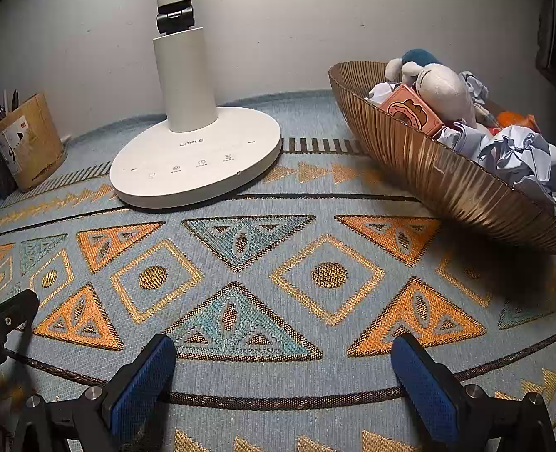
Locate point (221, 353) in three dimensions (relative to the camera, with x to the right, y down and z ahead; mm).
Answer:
(-26, 57, 105)

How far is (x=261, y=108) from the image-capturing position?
0.282 m

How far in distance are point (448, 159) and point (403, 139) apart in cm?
2.5

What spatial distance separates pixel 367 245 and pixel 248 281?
0.239ft

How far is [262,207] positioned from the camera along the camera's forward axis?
0.171m

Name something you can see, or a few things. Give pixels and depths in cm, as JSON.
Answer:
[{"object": "ribbed copper bowl", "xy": [445, 172], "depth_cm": 9.9}, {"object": "plush toy", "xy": [441, 88], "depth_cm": 12.3}, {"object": "pink box", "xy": [411, 109], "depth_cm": 14.6}]

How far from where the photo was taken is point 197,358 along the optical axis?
0.103 metres

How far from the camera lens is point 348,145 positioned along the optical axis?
9.03 inches

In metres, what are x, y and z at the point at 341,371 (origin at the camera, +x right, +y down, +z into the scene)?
(0.028, 0.063, 0.098)

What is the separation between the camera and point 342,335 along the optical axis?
0.110 metres

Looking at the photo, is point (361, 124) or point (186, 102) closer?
point (361, 124)

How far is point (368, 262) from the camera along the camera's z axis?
13.8 centimetres

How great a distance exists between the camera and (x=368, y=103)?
0.117m

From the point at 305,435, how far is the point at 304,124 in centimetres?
26.6

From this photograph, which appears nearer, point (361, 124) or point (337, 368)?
point (337, 368)

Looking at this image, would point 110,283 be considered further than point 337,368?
Yes

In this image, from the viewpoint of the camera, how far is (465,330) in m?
0.105

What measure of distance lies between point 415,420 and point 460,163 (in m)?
0.115
